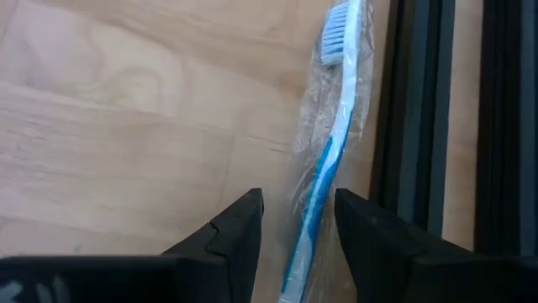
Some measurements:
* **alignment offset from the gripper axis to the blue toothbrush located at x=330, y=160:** 0.011 m right / 0.020 m up.
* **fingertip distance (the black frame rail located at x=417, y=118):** 0.055 m.
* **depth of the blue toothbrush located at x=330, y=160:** 0.096 m.
